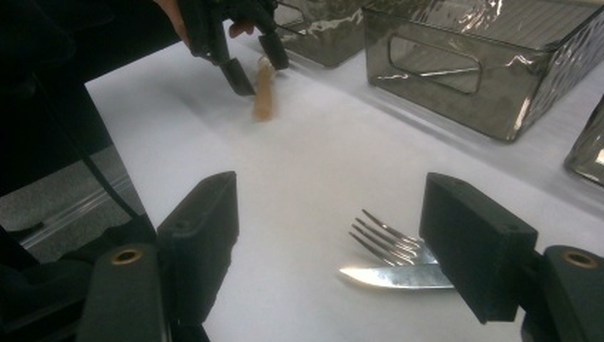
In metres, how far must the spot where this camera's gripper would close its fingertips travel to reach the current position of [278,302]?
0.108

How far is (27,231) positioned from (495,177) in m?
1.512

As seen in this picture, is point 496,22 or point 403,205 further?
point 496,22

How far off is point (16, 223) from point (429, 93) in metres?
1.551

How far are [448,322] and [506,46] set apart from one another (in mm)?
168

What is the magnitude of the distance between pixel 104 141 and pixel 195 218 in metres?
1.425

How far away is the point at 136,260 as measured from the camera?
2.46 inches

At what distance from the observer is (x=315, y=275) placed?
0.195 m

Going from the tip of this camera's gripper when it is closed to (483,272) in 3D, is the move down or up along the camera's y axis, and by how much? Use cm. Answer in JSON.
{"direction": "down", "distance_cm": 1.7}

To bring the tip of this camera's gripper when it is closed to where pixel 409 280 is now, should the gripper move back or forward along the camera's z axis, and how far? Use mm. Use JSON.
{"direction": "forward", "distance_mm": 66}

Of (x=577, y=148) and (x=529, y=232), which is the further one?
(x=577, y=148)

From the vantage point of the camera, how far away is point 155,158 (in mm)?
305

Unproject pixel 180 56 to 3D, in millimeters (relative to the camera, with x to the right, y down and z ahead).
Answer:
(-179, -170, 456)

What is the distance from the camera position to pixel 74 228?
1131mm

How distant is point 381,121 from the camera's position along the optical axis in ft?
0.918

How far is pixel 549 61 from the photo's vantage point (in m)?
0.187

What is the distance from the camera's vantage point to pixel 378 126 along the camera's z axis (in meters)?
0.277

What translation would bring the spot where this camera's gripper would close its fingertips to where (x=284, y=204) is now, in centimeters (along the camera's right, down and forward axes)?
(-2.2, 1.9, 12.5)

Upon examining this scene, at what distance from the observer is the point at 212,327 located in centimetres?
18.5

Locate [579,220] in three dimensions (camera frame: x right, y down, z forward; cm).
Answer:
(16.8, 3.0, 18.7)

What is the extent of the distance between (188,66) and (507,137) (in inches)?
15.31

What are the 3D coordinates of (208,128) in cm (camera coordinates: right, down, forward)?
(-9.7, -4.4, 32.3)

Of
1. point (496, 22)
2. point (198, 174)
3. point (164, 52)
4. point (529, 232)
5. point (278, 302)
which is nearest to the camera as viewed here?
point (529, 232)

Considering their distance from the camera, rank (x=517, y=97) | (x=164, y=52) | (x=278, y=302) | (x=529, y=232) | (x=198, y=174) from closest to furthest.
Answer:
(x=529, y=232), (x=278, y=302), (x=517, y=97), (x=198, y=174), (x=164, y=52)

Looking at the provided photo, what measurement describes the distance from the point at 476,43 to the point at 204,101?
277 millimetres

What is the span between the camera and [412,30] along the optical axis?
0.238 m
